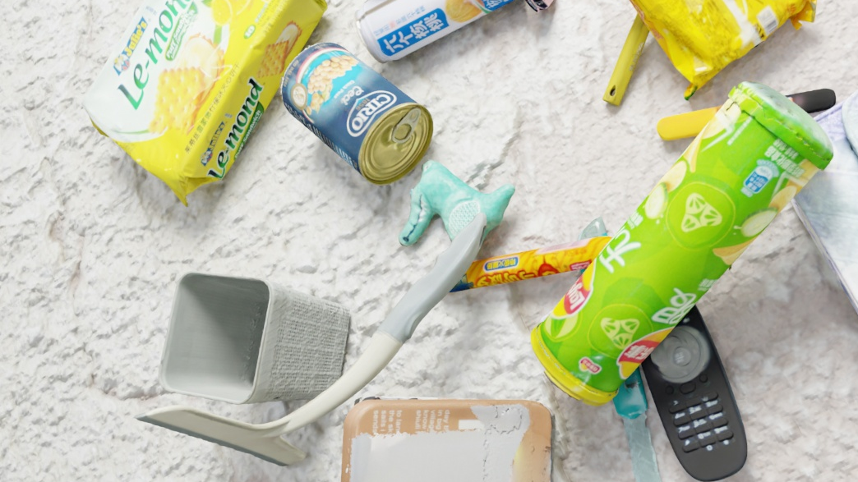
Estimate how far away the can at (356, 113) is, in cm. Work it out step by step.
Edges: (293, 59), (418, 163)
Real size parallel to the image plane ≈ 13.5 cm
Size in the image = √((418 − 293)² + (163 − 59)²) = 163 px
Focal length ≈ 750 px
Distance = focal length × real size / size in the image = 750 × 13.5 / 163 = 62.1 cm
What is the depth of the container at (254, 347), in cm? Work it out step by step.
Edges: (165, 340), (347, 340)
Real size parallel to the image plane ≈ 14.2 cm
Size in the image = 347 − 165 = 182 px
Distance = focal length × real size / size in the image = 750 × 14.2 / 182 = 58.5 cm
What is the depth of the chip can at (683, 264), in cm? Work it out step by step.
Edges: (798, 104), (554, 383)
Real size parallel to the image plane ≈ 23.3 cm
Size in the image = √((798 − 554)² + (383 − 104)²) = 371 px
Distance = focal length × real size / size in the image = 750 × 23.3 / 371 = 47.1 cm
